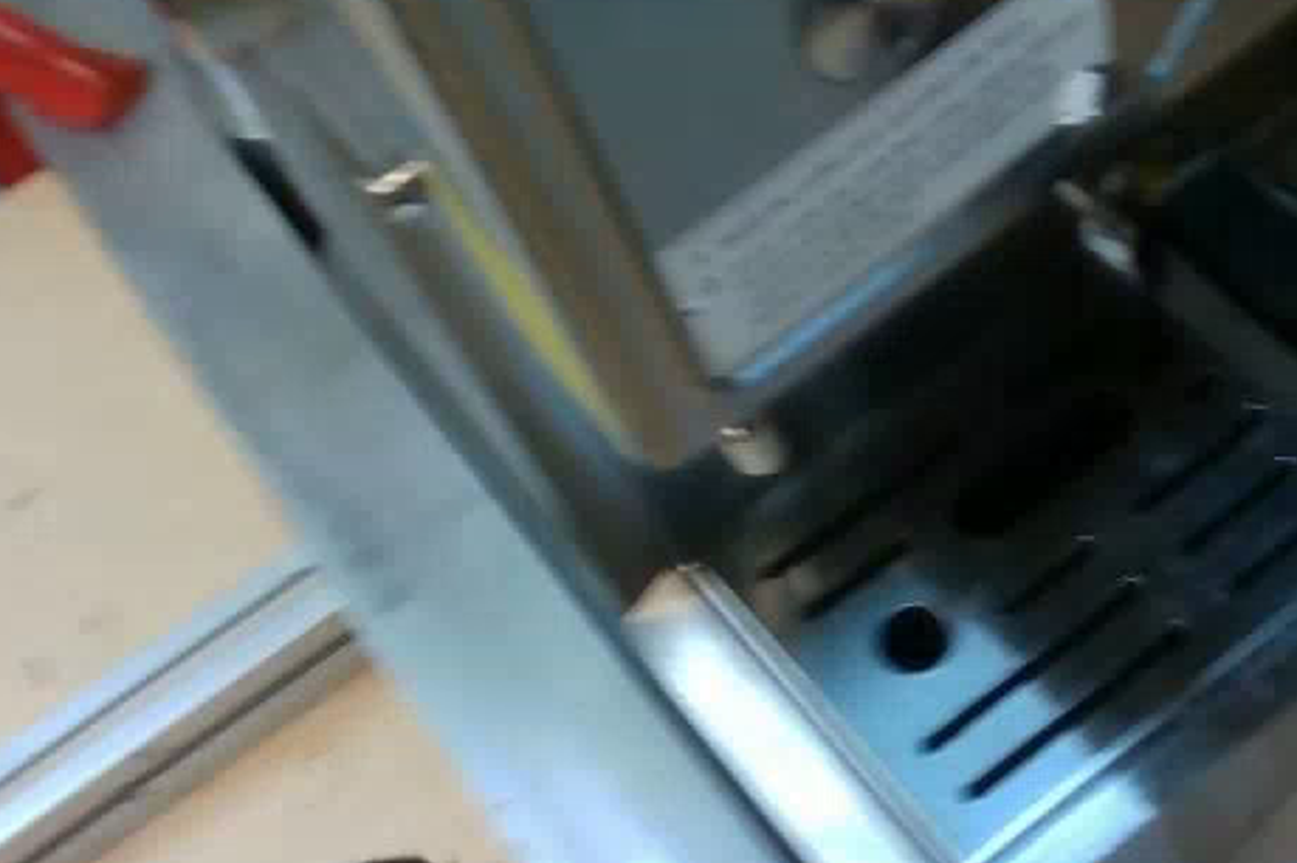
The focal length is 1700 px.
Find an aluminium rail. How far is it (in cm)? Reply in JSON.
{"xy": [91, 757], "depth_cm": 46.9}
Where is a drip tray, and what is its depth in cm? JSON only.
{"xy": [1053, 630], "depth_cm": 39.7}
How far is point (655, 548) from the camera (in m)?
0.421
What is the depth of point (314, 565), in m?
0.453
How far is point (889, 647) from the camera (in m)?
0.405
